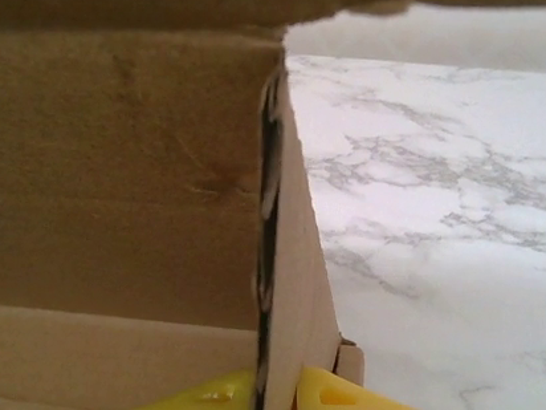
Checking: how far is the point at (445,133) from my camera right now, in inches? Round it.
The point at (445,133) sits about 14 inches away.

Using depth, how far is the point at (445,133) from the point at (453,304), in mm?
It comes to 152 millimetres.

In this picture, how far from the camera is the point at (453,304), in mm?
Maybe 243 millimetres.

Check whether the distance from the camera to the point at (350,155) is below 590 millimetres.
yes

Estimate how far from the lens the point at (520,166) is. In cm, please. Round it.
32 centimetres or so.

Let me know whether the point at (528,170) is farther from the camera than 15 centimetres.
yes

